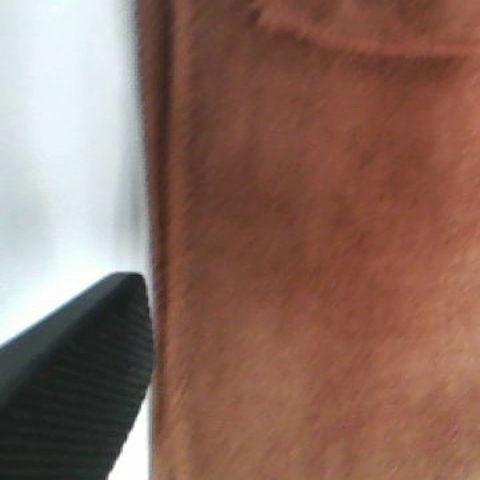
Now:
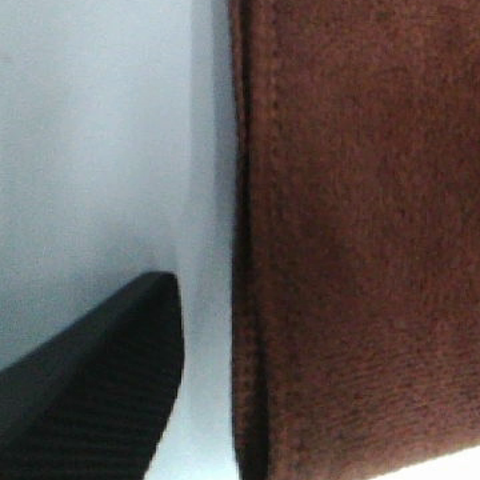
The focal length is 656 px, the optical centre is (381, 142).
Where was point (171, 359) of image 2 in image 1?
on the gripper
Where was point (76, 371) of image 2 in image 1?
on the gripper
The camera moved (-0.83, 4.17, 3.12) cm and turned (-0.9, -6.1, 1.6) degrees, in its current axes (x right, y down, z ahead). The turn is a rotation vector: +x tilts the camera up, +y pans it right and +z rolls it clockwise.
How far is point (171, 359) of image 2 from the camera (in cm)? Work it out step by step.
In image 1: it moves with the camera, so can't triangulate
Depth: about 11.4 cm
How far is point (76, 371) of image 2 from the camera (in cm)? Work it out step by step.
In image 1: it moves with the camera, so can't triangulate
Depth: about 8.3 cm
